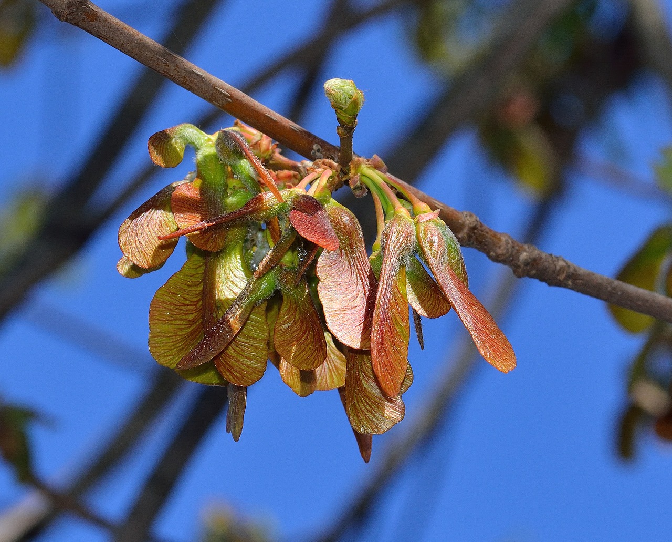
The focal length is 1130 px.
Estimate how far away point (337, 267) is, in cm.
19.8
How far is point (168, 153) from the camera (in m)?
0.216
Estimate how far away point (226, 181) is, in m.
0.212
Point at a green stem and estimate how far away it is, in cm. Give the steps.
Location: (400, 190)
Edge pixels: (366, 167), (429, 211)
Size in pixels = sqrt((429 - 366)**2 + (211 - 167)**2) = 77 px
True size ~ 1.4 cm
Distance from the camera = focal length * true size / size in pixels = 1130 * 1.4 / 77 = 20.5 cm
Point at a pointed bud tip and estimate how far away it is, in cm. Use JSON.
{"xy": [344, 98], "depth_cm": 19.7}
